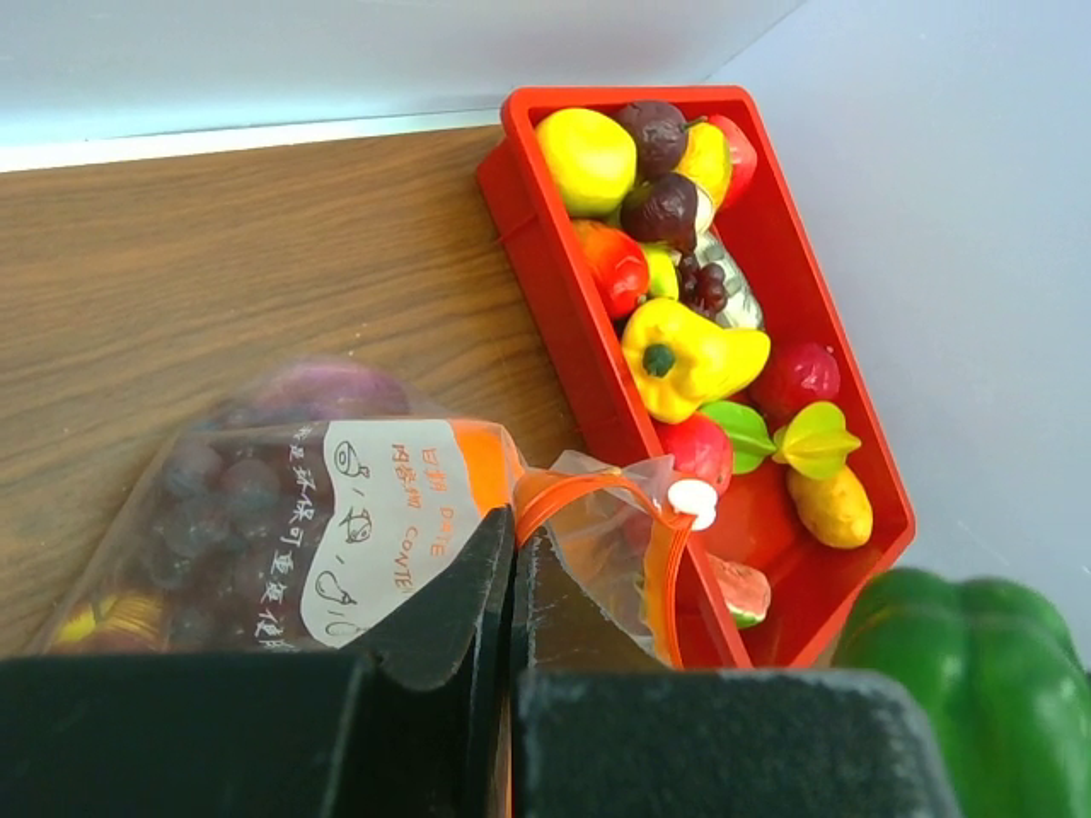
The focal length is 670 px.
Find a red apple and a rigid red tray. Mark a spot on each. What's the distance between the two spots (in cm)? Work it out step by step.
Red apple: pixel (802, 374), depth: about 56.5 cm
Rigid red tray: pixel (815, 580), depth: about 55.9 cm
Gap across the image: about 17.5 cm
Depth gap = 56.5 - 55.9 = 0.6 cm
Straight-line distance = sqrt(gap across the image^2 + depth gap^2) = sqrt(17.5^2 + 0.6^2) = 17.5 cm
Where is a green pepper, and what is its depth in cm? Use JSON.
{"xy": [979, 648], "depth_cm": 15.5}
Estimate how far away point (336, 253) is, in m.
0.403
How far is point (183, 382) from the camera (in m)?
0.336
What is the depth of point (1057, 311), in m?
0.554
